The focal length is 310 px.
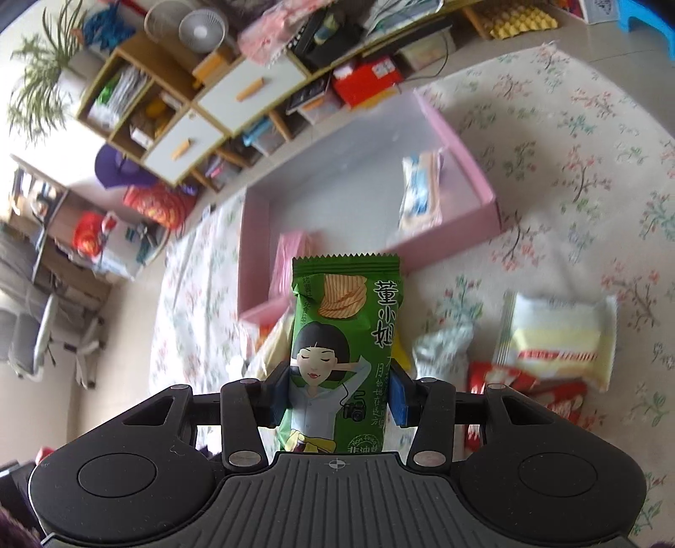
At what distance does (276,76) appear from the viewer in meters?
0.849

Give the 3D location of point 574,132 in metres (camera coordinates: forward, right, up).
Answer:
(0.206, 0.222, 0.150)

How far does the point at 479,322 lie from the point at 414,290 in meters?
0.061

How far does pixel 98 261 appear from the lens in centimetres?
141.0

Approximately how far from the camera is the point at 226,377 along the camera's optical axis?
33.4 cm

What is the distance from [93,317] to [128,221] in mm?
1048

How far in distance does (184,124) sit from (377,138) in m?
0.963

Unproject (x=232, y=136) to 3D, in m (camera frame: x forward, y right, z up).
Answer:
(1.037, -0.401, 0.585)

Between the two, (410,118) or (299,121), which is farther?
(299,121)

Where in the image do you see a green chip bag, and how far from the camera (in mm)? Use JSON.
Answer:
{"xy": [344, 337], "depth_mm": 109}

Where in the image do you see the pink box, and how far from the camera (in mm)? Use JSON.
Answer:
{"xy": [437, 239], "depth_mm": 220}

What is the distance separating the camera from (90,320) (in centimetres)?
191.6

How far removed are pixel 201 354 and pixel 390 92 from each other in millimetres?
984

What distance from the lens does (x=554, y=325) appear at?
167mm

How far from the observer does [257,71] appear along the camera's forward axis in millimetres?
817

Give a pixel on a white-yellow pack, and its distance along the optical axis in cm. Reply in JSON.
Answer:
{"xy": [556, 337], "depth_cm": 16.4}

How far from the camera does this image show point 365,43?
2.488 feet

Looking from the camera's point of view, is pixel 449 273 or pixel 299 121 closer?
pixel 449 273

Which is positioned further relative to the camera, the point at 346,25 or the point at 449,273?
the point at 346,25

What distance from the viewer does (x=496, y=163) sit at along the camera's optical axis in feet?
0.810
